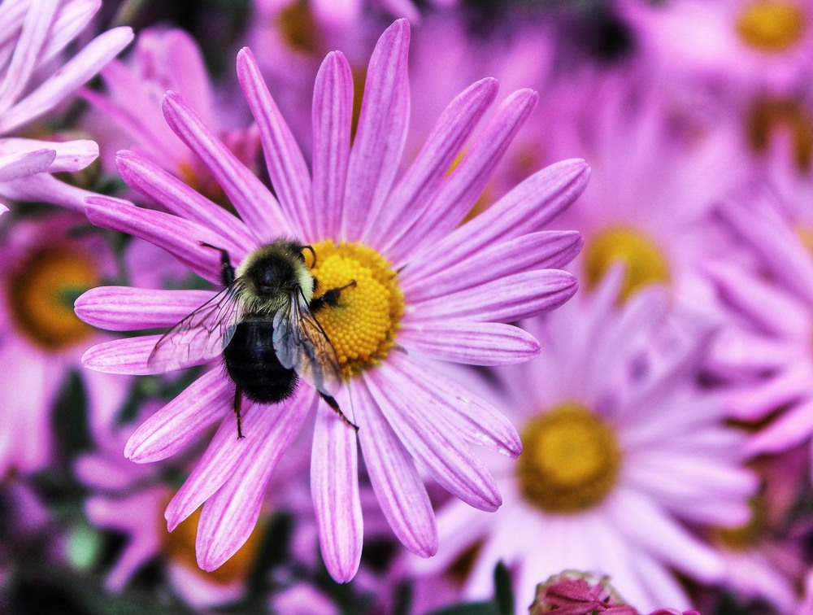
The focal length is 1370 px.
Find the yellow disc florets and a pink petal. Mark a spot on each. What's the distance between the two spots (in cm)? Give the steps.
Yellow disc florets: pixel (358, 303), depth: about 14.3 cm
Pink petal: pixel (377, 133), depth: about 13.7 cm
Difference across the image: about 1.7 cm
Depth difference = 14.3 - 13.7 = 0.6 cm
Distance = sqrt(difference across the image^2 + depth difference^2) = sqrt(1.7^2 + 0.6^2) = 1.8 cm
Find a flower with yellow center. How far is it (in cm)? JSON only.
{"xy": [370, 316], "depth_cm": 14.3}
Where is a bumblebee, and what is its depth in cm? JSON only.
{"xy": [263, 329], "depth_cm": 13.7}
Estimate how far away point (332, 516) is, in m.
0.130
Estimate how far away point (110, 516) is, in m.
0.172
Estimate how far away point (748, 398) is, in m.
0.182
